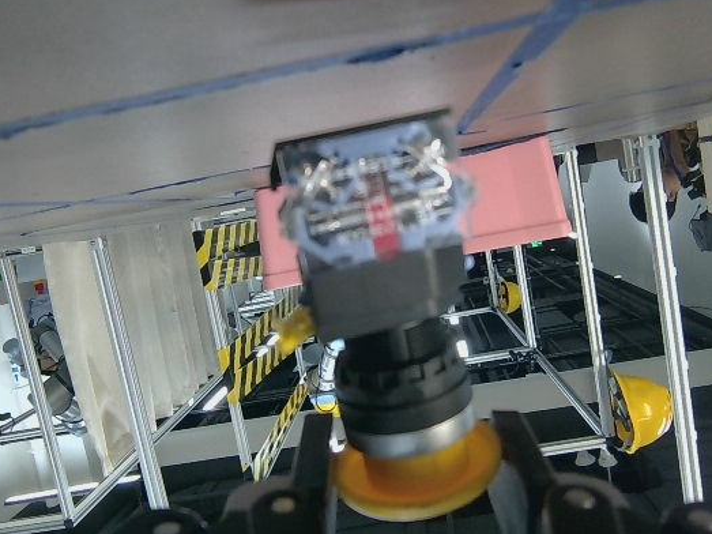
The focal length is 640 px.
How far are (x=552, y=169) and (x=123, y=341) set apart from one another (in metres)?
1.05

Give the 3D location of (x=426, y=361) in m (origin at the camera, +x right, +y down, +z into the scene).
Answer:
(0.014, 0.018, 0.123)

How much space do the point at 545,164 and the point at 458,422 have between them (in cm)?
53.8

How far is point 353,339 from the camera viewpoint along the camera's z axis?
126mm

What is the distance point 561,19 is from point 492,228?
0.49 meters

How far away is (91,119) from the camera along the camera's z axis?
0.529 ft

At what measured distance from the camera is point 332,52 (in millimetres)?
138

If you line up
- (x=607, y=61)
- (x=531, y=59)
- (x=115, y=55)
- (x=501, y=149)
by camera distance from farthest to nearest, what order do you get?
1. (x=501, y=149)
2. (x=607, y=61)
3. (x=531, y=59)
4. (x=115, y=55)

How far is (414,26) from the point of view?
0.13 m

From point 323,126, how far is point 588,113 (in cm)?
26.9

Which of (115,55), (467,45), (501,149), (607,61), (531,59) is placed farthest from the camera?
(501,149)

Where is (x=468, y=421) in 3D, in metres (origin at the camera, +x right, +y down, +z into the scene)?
(0.023, 0.032, 0.129)

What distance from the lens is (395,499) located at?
4.92 inches

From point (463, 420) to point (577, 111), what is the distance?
334 mm

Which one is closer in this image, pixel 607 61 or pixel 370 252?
pixel 370 252

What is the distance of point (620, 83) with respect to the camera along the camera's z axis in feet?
0.99

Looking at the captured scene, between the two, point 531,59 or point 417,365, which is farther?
point 531,59

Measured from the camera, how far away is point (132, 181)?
34.7 centimetres

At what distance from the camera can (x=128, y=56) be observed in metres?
0.11

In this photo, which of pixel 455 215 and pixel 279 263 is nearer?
pixel 455 215

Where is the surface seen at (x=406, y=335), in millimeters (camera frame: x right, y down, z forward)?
(10, 13, 123)

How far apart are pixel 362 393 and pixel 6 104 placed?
0.09 m

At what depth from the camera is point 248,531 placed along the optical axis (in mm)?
106
